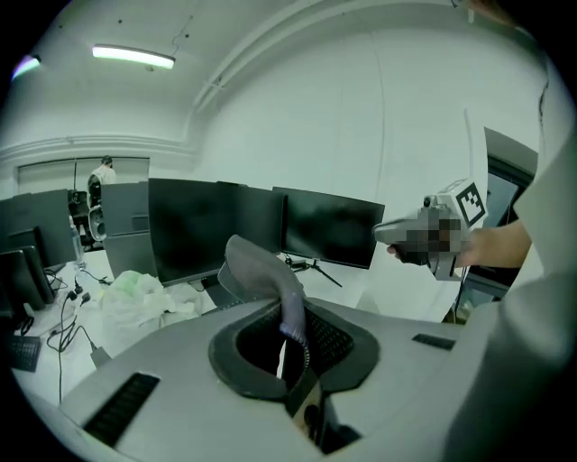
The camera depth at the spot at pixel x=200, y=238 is 38.2 cm.
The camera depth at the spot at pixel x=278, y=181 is 109.9 cm.
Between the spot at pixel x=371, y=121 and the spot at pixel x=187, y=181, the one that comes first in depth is the spot at pixel x=187, y=181.
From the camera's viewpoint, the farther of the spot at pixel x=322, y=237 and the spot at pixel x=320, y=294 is the spot at pixel x=322, y=237.
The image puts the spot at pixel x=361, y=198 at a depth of 70.6 cm.
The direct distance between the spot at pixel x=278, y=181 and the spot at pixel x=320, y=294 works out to 90.3 cm.
